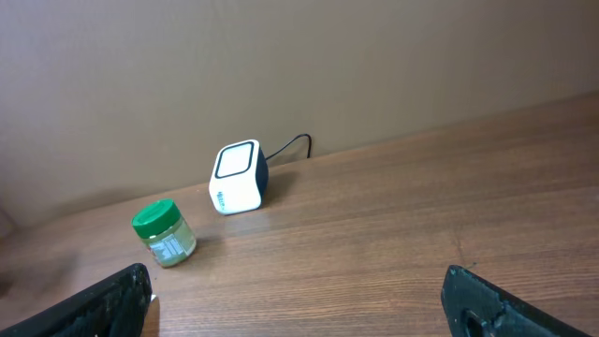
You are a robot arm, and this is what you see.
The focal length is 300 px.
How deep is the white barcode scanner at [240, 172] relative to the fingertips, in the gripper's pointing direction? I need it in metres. The white barcode scanner at [240, 172]: 0.400 metres.
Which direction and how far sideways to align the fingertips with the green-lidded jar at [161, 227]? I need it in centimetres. 19.3 centimetres left to line up with the green-lidded jar at [161, 227].
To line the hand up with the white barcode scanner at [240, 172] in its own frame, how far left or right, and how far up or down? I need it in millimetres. To center the white barcode scanner at [240, 172] on the tool axis, the gripper moves 100 millimetres left and 154 millimetres down.
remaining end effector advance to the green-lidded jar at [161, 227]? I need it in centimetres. Estimated 28.1 centimetres.
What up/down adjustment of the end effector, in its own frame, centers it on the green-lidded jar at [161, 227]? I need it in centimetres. The up/down move of the end effector in its own frame that lines it up with the green-lidded jar at [161, 227] is 18.4 centimetres down.
